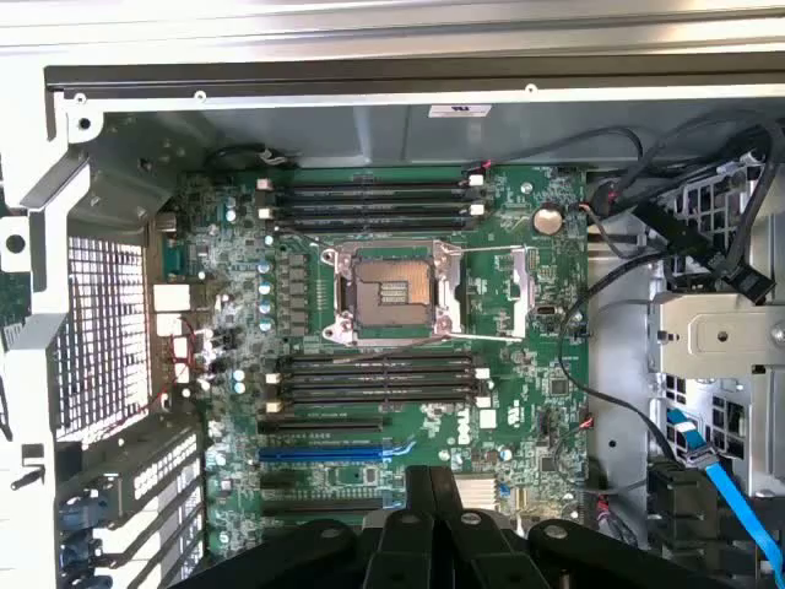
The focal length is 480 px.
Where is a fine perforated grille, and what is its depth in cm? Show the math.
Position in the image: (106, 330)
Edge pixels: (103, 239), (103, 423)
Span in the image = 423 − 239 = 184 px
True span ≈ 10.3 cm
Depth = focal length × true span ÷ span in the image = 480 × 10.3 ÷ 184 = 26.9 cm
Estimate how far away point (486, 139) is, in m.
0.290
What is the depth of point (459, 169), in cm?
34.7
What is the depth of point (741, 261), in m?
0.272
